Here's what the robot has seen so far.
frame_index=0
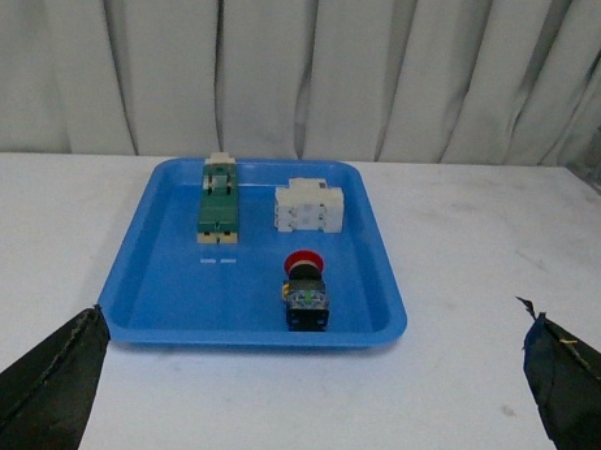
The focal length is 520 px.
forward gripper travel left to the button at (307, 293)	11 inches
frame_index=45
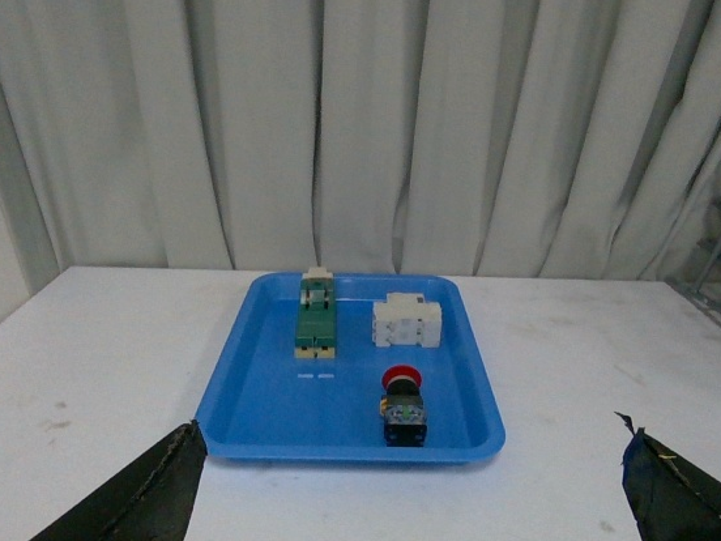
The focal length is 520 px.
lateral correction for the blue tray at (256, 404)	Left
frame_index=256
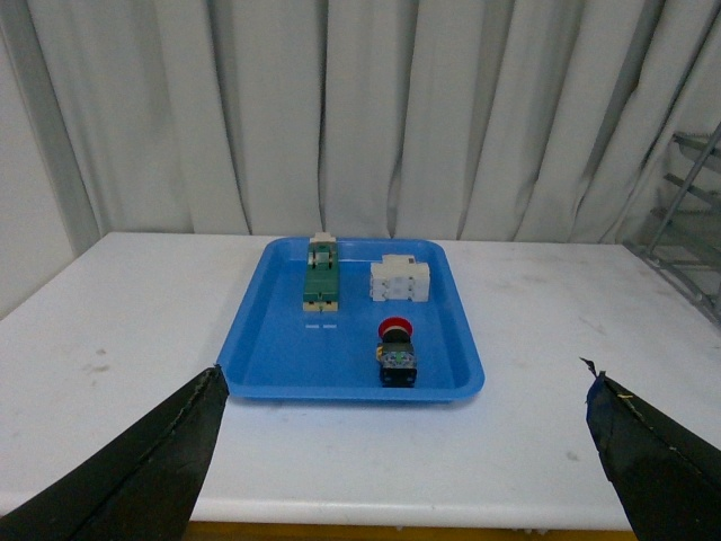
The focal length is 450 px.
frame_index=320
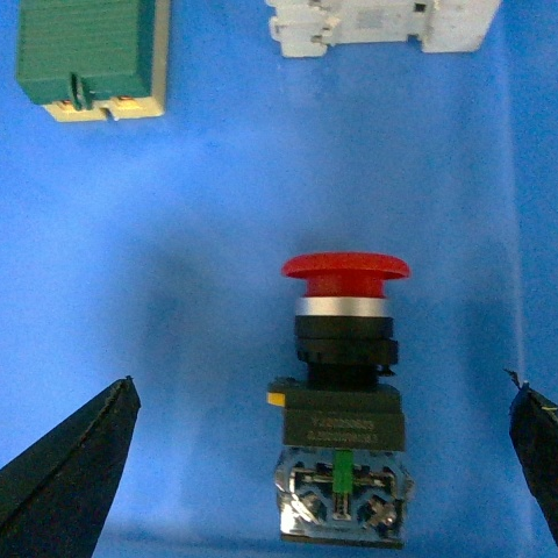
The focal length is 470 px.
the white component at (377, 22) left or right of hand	Right
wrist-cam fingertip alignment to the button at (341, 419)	0 inches right, 1 inch down
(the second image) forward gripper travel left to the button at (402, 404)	11 inches
